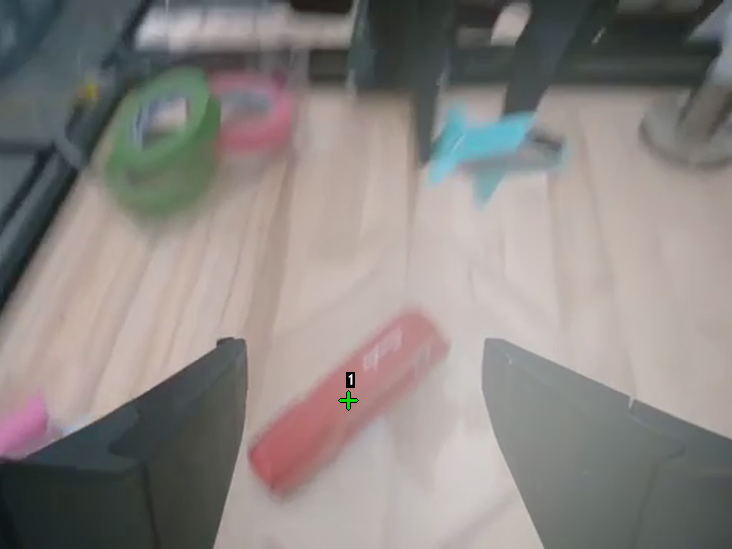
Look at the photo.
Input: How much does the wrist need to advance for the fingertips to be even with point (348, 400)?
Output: Approx. 0.195 metres.
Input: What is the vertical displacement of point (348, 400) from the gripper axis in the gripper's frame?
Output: Down by 0.139 metres.
